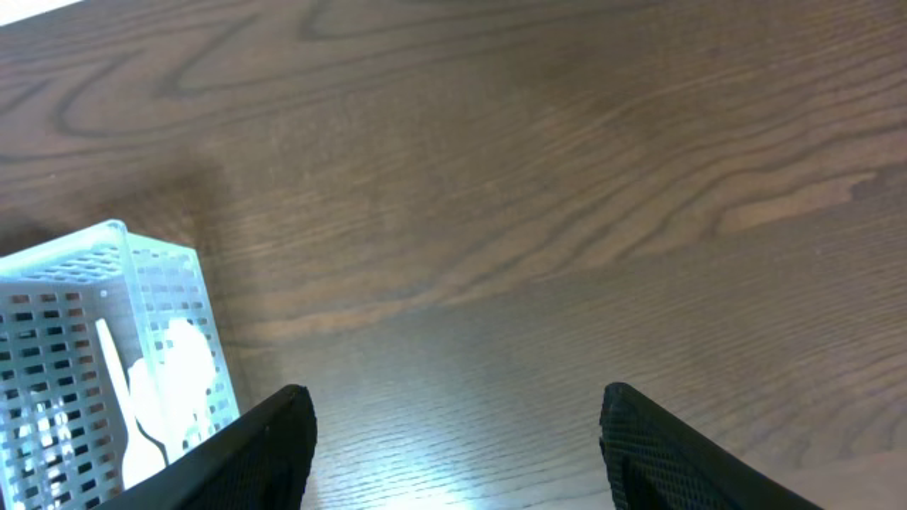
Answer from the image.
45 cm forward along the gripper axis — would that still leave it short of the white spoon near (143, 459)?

No.

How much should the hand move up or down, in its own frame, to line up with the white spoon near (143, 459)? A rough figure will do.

Down: 24 cm.

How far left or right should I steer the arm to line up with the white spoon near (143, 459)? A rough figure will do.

Left: 25 cm.

